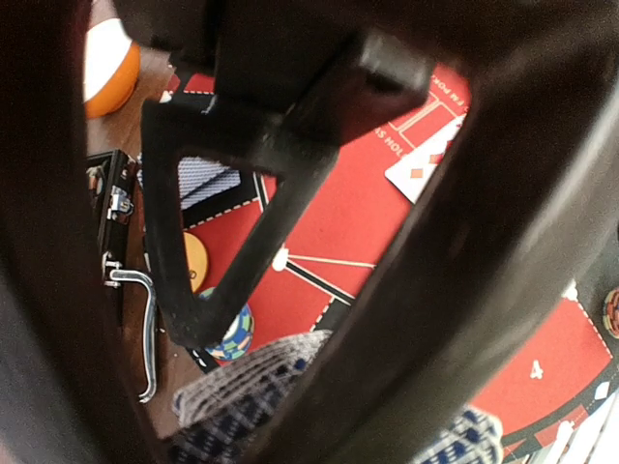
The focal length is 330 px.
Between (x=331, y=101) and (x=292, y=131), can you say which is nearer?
(x=331, y=101)

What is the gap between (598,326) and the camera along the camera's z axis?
0.563 ft

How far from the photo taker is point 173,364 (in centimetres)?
21.5

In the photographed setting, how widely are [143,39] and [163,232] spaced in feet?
0.173

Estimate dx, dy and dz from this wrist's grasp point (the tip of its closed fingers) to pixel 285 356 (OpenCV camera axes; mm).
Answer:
(-7, -32, -39)

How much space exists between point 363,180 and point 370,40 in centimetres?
16.6

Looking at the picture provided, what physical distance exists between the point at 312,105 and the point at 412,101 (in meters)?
0.025

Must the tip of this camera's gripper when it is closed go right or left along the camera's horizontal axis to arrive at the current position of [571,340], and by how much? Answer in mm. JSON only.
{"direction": "right", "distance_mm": 177}

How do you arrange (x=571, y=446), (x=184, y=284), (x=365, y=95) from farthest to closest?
(x=571, y=446) > (x=184, y=284) > (x=365, y=95)

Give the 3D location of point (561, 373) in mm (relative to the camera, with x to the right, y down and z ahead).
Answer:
(170, 93, 171)

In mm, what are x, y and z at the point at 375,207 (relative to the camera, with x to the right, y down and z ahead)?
(38, -23, 212)

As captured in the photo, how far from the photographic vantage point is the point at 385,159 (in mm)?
217

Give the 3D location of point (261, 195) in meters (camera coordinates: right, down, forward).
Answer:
(-0.040, -0.032, 0.225)

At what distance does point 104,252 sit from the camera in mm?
209

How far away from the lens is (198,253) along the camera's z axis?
0.728 ft

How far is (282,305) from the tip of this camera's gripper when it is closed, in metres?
0.119

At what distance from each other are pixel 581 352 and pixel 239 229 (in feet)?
0.867

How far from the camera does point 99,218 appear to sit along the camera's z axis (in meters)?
0.210

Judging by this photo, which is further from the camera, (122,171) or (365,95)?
(122,171)

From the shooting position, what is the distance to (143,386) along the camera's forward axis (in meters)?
0.216

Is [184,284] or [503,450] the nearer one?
[184,284]

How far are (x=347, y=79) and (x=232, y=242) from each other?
0.178 metres

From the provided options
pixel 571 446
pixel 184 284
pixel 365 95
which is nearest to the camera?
pixel 365 95

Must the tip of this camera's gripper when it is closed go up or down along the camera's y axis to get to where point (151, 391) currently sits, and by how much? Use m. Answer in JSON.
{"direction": "down", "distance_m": 0.059}

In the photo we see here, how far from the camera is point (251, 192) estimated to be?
0.227 metres

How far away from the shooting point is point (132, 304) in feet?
0.753
